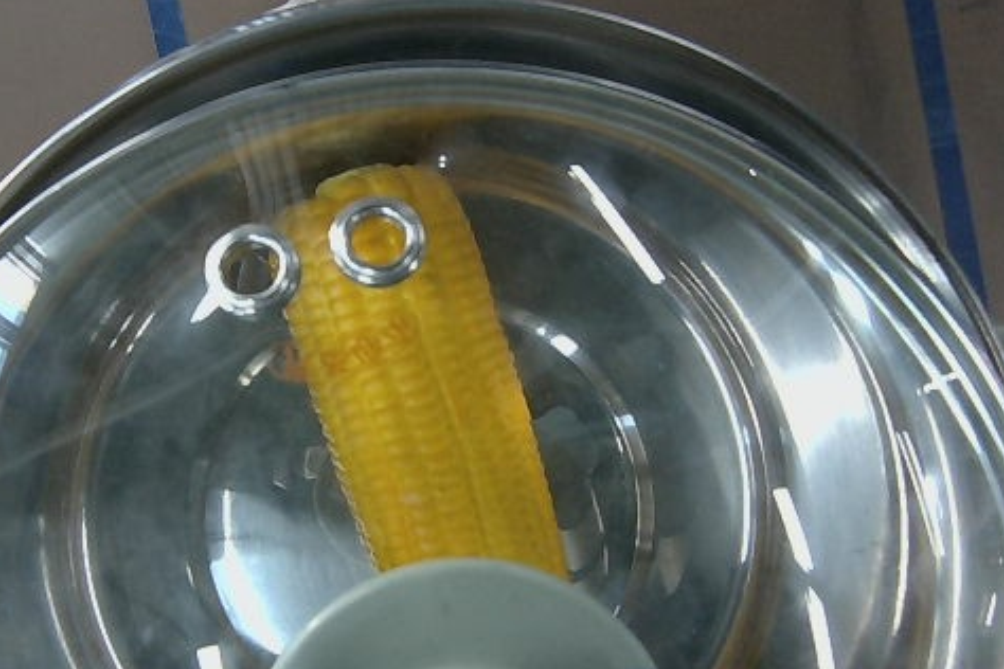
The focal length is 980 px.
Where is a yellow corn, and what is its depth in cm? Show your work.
Position in the image: (409, 367)
Edges: (320, 417), (512, 357)
Size in the image = sqrt((512 - 320)^2 + (417 - 357)^2) = 201 px
True size: about 4.8 cm
Depth = focal length * true size / size in the image = 980 * 4.8 / 201 = 23.4 cm
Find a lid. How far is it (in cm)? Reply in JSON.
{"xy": [83, 519], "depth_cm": 24.4}
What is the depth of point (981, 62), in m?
0.323
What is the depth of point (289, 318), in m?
0.241
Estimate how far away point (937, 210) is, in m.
0.325
